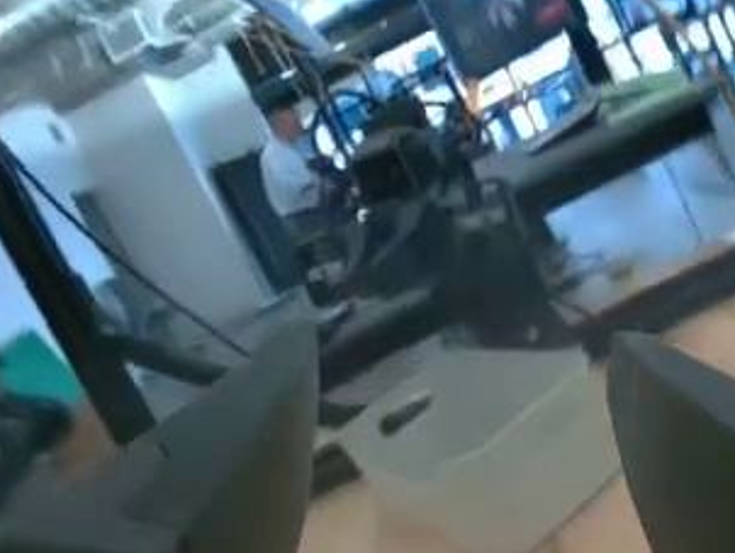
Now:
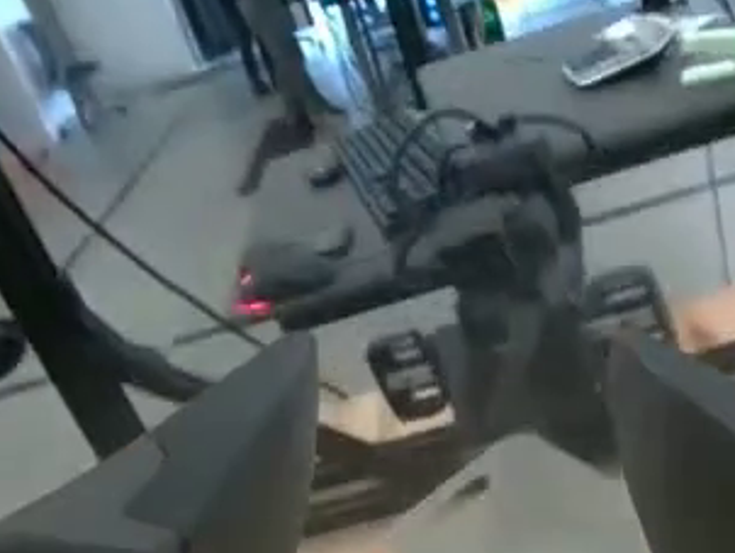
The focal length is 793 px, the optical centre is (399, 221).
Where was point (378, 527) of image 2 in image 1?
[358, 483]
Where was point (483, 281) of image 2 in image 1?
[367, 183]
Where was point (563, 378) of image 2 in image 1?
[422, 223]
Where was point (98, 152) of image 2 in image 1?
hidden
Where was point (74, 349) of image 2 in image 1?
[88, 338]
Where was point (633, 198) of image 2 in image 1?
hidden
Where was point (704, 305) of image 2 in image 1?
[642, 279]
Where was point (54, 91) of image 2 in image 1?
hidden
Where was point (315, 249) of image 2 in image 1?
[320, 322]
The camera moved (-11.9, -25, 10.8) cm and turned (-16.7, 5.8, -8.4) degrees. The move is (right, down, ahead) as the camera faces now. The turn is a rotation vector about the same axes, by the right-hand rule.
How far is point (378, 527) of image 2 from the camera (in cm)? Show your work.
Match in image 1: (358, 483)
Lens distortion: small
Corrected for the turn = (358, 483) rotated by (16.7, -5.8, 8.4) degrees = (261, 231)
Parallax in y = 231 − 527 = -296 px
Pixels from centre = 231 − 221 = 10 px
Depth = (focal length × move down − pixels from centre × move ahead) ÷ parallax = (793 × (-25) − 10 × 10.8) ÷ (-296) = (-19825 − 108) ÷ (-296) = -19933 ÷ (-296) = 67.3 cm
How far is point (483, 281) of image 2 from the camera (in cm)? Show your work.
Match in image 1: (367, 183)
Lens distortion: small
Corrected for the turn = (367, 183) rotated by (16.7, -5.8, 8.4) degrees = (305, -71)
Parallax in y = -71 − 281 = -352 px
Pixels from centre = -71 − 221 = -292 px
Depth = (focal length × move down − pixels from centre × move ahead) ÷ parallax = (793 × (-25) − (-292) × 10.8) ÷ (-352) = (-19825 − (-3153.6)) ÷ (-352) = -16671.4 ÷ (-352) = 47.4 cm
